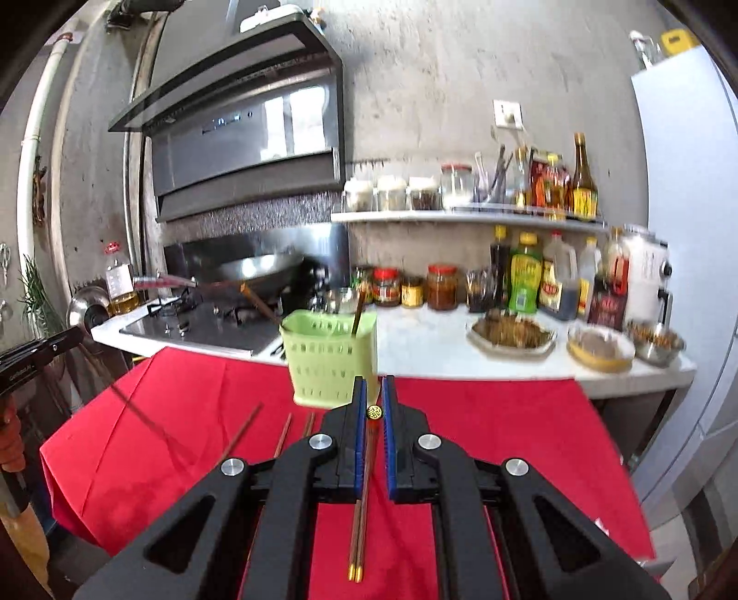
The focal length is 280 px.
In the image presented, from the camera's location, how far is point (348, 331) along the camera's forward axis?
474mm

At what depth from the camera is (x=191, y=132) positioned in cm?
77.7

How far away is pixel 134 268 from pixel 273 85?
1.077 m

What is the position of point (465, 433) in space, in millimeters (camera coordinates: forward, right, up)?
(369, 134, -170)

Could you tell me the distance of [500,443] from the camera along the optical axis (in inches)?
13.39

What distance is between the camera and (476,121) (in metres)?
0.672

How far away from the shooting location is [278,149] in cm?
77.2

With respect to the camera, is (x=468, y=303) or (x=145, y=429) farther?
(x=468, y=303)

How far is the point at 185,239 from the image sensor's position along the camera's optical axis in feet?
3.385

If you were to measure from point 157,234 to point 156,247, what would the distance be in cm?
6.9

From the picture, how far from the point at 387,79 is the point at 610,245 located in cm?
82.3

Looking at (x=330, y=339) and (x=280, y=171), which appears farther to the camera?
(x=280, y=171)

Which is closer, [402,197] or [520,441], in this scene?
[520,441]

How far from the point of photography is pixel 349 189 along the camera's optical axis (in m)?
0.739

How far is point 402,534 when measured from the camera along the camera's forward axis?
0.764 ft

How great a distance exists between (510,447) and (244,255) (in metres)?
1.037

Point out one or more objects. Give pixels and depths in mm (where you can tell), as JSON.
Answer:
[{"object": "green holder", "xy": [329, 364], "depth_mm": 415}, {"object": "chopstick", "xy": [373, 411]}, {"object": "red cloth", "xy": [485, 424], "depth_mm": 381}]

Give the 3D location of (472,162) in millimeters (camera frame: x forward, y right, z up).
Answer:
(727, 299, 457)
